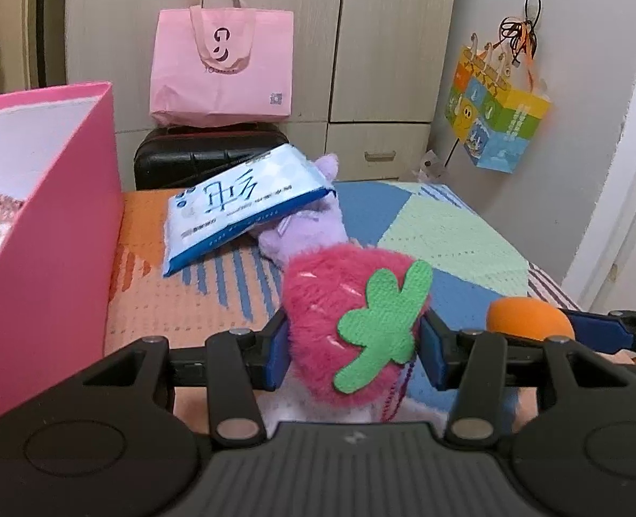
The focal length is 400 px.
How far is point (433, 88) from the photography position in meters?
1.084

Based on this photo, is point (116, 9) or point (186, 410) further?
point (116, 9)

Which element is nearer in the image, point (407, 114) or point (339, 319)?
point (339, 319)

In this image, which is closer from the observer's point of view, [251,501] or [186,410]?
[251,501]

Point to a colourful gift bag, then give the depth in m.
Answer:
(500, 126), 0.722 m

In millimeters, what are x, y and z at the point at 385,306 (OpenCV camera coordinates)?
(23, 17, 135)

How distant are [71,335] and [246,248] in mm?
160

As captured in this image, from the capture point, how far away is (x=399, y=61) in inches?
39.61

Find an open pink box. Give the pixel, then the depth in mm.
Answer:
(54, 233), 136 mm

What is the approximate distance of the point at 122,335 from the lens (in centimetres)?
21.0

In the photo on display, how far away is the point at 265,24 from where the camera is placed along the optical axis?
77.4 cm

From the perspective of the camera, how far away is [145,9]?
735mm

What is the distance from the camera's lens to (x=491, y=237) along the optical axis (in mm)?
341

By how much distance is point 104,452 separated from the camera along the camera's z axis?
5.2cm

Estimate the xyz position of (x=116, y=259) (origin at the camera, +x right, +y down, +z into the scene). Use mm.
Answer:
(-147, 3, 265)

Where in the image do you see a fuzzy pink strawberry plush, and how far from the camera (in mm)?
(348, 318), 130 mm

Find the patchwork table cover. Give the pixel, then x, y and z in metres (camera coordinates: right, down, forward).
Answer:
[450, 233], at (0.116, -0.021, 0.339)

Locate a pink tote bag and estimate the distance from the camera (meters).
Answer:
[222,61], 0.771 meters

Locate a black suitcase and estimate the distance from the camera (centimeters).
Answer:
(198, 147), 79.4 centimeters

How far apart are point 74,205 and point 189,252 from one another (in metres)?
0.099

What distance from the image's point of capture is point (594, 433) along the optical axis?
0.166ft

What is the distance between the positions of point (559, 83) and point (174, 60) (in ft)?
2.686
